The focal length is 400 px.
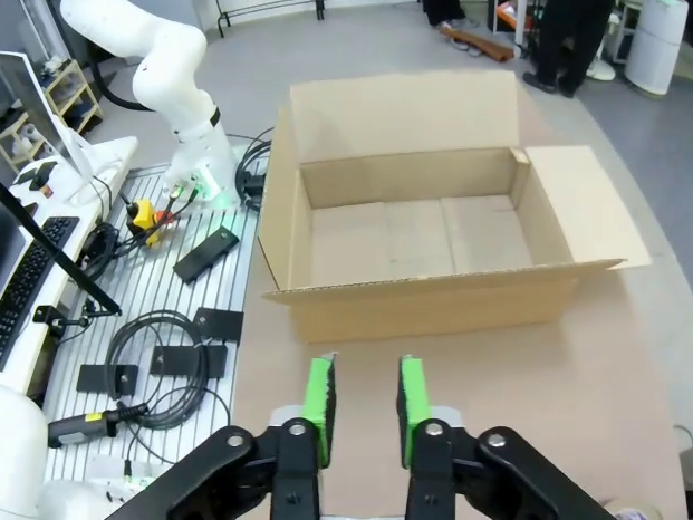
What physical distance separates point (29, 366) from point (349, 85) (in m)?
0.832

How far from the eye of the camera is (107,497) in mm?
390

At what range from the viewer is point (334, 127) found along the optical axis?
0.582 metres

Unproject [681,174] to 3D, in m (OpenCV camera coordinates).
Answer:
(2.072, -0.542, 1.843)

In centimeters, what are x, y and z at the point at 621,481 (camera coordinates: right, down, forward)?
(34.4, 27.4, 36.5)

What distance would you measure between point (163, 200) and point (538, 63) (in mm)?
2563

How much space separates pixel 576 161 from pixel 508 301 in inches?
10.59

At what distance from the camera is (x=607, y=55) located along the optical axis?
2.754 metres

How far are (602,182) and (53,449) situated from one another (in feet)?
3.587

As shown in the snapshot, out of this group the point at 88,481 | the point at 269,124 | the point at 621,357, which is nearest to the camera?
the point at 621,357

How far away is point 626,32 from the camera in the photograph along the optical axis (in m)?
2.459

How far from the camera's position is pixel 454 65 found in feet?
8.866

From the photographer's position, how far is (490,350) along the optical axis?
503 millimetres

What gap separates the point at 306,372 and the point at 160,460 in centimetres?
34.2

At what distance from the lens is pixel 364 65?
279.1 centimetres

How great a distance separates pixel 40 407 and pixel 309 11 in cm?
427.3

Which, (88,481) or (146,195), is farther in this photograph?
(146,195)

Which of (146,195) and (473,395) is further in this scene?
(146,195)

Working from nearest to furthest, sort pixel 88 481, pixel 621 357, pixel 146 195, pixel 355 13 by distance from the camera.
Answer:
pixel 621 357, pixel 88 481, pixel 146 195, pixel 355 13

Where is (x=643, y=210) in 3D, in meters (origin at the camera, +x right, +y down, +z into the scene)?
(1.551, -0.268, 1.701)

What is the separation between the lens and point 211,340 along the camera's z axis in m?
0.716

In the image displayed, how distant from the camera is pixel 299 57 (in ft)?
9.894

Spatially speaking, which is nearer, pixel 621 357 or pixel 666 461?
pixel 666 461
